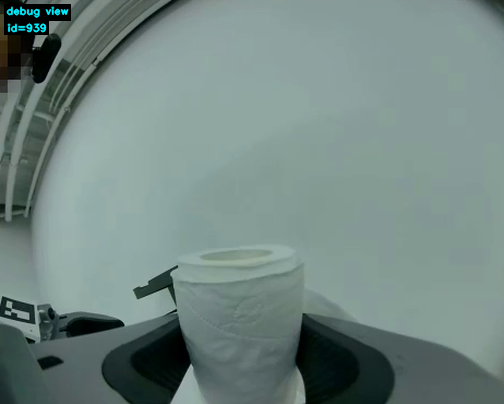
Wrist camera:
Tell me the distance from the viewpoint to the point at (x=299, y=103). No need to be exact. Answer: I'd estimate 31 cm.
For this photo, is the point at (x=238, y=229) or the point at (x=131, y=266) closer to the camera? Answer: It looks like the point at (x=238, y=229) is nearer.
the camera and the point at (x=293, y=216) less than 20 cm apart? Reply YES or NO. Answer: NO.
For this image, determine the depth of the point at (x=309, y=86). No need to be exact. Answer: It's 31 cm away.
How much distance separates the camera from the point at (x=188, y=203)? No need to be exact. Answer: I'd say 34 cm.
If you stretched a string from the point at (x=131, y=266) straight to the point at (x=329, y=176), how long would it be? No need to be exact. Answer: That's roughly 52 cm.
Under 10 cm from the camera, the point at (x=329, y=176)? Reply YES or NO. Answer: NO.
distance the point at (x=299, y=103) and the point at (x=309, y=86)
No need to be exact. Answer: About 5 cm, straight-line.
